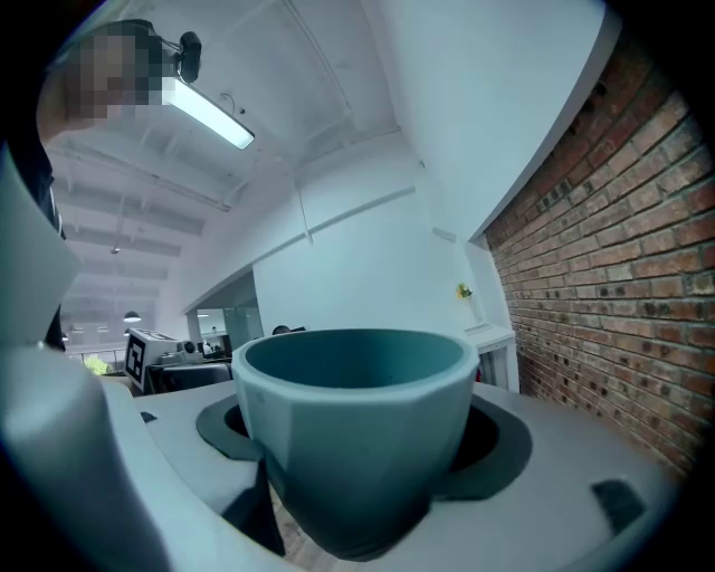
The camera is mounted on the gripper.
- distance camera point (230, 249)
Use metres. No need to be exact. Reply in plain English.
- The depth is 2.3 metres.
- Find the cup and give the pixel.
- (355, 437)
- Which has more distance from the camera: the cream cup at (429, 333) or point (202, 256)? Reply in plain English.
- I can't find the cream cup in this picture.
